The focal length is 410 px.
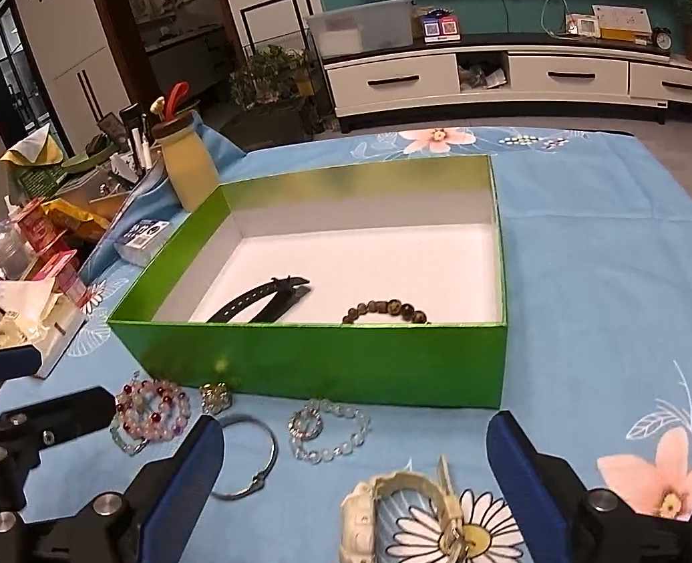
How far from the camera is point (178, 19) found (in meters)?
3.285

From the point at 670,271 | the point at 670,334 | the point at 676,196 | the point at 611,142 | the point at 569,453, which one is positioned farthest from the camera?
the point at 611,142

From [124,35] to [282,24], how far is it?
1174mm

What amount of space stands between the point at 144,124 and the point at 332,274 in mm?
470

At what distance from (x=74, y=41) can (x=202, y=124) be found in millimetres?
2575

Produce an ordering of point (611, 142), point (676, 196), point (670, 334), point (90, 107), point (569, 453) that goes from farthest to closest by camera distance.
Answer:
point (90, 107)
point (611, 142)
point (676, 196)
point (670, 334)
point (569, 453)

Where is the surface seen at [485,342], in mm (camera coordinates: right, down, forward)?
(69, 29, 193)

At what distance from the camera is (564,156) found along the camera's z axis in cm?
45.9

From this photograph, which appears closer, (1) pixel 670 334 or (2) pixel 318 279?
(1) pixel 670 334

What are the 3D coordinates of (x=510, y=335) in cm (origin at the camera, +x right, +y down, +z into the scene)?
(11.5, 3.7, 27.0)

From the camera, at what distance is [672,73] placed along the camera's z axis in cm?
131.1

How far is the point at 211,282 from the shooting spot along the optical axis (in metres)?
0.402

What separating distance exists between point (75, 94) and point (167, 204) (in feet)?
8.978

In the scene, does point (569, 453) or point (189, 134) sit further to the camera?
point (189, 134)

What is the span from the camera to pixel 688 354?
0.212 meters

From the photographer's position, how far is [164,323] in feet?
0.822

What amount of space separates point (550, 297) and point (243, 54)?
2.290 metres

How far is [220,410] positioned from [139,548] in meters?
0.226

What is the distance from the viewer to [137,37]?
86.69 inches

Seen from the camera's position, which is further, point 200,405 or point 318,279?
point 318,279

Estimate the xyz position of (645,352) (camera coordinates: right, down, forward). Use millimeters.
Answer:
(207, 45, 226)

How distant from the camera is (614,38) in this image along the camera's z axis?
4.853 ft

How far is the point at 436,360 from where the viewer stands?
0.692 feet
